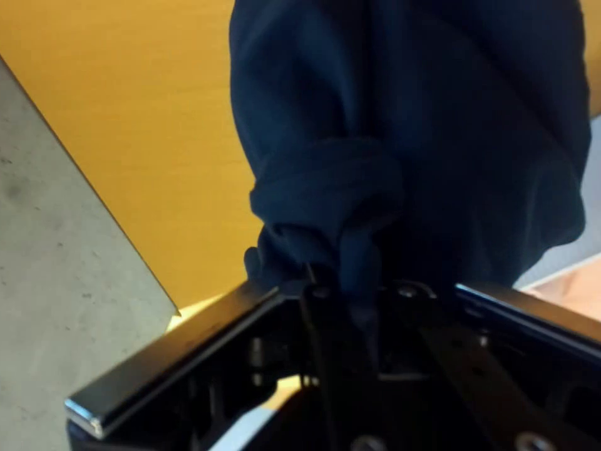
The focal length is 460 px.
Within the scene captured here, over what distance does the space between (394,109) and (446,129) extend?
0.065 ft

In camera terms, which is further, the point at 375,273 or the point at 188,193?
the point at 188,193

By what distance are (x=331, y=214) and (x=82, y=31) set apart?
1.638 ft

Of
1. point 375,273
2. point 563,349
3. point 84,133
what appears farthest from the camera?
point 84,133

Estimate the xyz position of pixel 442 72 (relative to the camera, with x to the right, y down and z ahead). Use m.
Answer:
(0.049, -0.054, 0.167)

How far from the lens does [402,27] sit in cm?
16.4

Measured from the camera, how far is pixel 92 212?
2.324ft

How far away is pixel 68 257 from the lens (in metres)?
0.66

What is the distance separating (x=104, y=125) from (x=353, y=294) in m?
0.57

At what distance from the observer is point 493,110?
0.17 m

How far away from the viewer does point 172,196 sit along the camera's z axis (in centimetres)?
69.0

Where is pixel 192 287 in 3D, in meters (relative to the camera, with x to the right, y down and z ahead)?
(-0.210, 0.121, 0.874)

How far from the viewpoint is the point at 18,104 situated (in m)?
0.58

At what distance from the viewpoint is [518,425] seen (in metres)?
0.08

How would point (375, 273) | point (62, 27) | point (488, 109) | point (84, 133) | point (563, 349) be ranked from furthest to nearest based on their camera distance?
point (84, 133), point (62, 27), point (488, 109), point (375, 273), point (563, 349)

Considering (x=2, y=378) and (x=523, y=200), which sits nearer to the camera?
(x=523, y=200)

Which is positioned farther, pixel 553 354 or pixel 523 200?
pixel 523 200

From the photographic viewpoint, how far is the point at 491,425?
7.7 cm

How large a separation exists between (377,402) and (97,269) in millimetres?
723

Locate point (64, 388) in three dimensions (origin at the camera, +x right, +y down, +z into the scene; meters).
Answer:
(-0.344, 0.237, 0.643)

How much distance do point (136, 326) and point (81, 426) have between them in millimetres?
792

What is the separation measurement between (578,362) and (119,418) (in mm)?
96

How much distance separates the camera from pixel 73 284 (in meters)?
0.66
